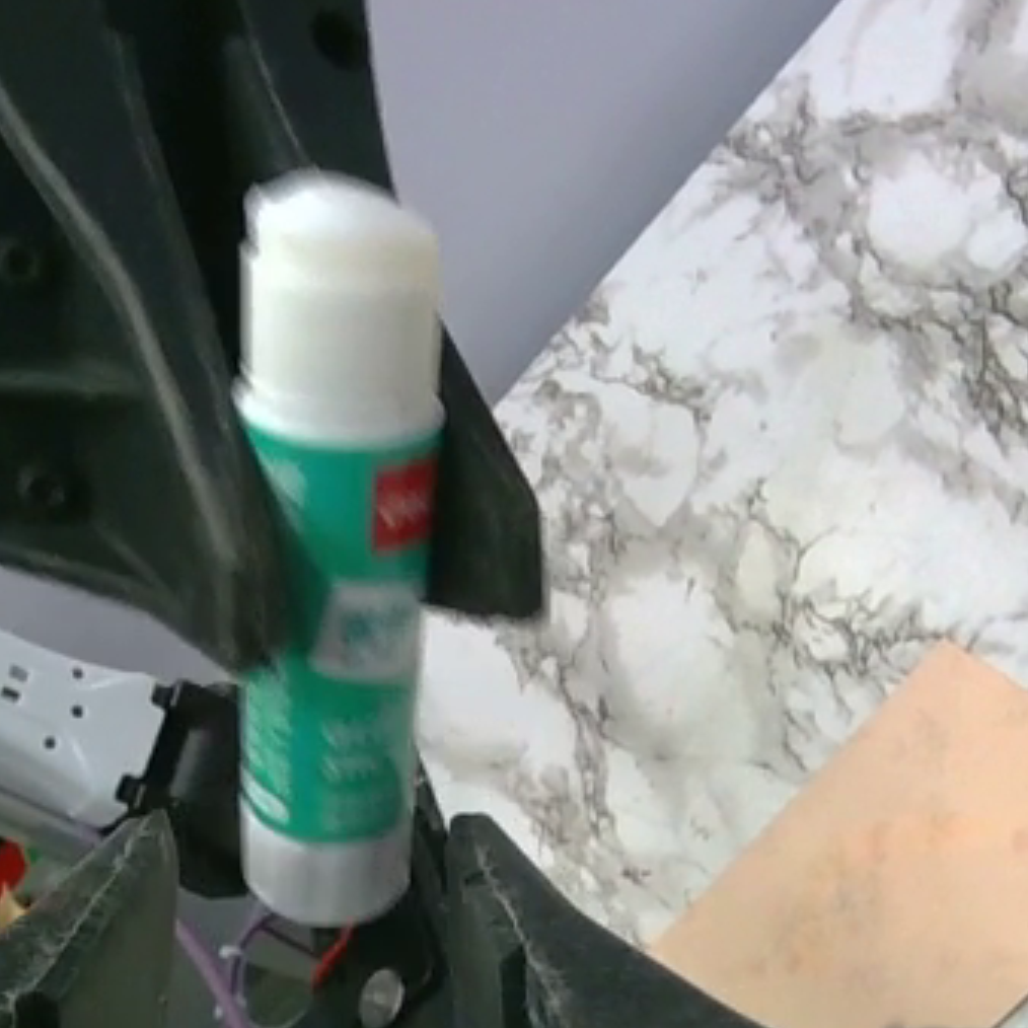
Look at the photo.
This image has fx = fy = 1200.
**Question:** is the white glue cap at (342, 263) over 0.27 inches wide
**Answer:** Yes.

